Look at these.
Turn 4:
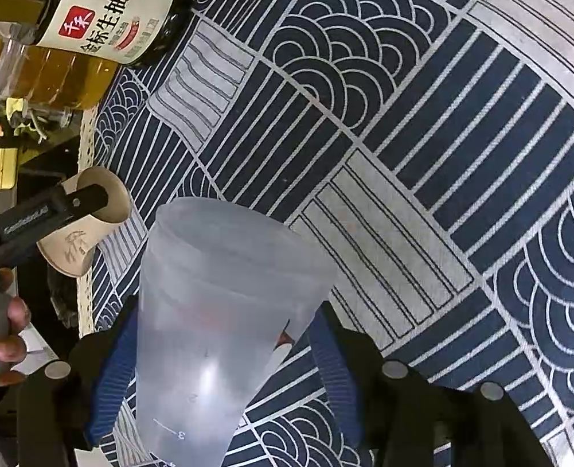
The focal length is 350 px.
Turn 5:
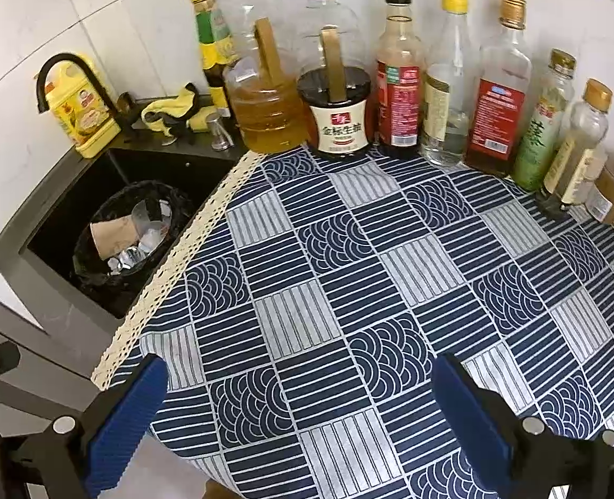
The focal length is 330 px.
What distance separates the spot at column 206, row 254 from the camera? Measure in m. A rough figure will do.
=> 0.40 m.
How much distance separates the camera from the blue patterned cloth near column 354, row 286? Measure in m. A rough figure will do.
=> 0.34 m.
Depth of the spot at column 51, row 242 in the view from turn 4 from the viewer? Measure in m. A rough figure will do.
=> 0.25 m.
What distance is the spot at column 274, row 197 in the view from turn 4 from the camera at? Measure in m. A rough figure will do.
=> 0.17 m.
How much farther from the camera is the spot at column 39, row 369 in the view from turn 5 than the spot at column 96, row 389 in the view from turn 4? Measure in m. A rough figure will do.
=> 0.59 m.
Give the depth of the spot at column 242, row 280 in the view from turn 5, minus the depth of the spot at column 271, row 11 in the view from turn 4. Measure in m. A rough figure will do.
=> 0.20 m.
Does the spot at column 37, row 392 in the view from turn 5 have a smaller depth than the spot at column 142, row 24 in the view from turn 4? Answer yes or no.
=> No.
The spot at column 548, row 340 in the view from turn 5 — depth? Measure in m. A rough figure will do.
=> 0.27 m.
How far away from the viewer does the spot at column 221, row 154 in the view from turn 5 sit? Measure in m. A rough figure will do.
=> 0.52 m.
